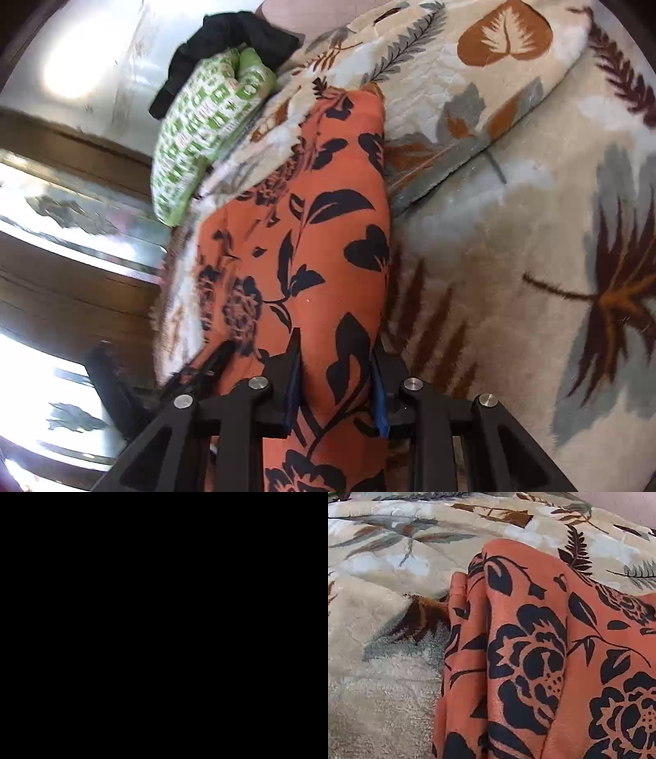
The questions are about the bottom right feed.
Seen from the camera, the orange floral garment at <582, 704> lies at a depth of 114 millimeters.
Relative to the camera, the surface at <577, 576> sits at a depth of 192 millimeters.
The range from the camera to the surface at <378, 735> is 127 millimeters.
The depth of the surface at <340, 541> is 297 millimeters.
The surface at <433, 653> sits 181 millimeters from the camera.
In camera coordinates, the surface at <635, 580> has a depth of 341 millimeters.
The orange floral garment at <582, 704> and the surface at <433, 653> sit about 105 millimeters from each other.
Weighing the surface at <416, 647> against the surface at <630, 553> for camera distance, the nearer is the surface at <416, 647>.
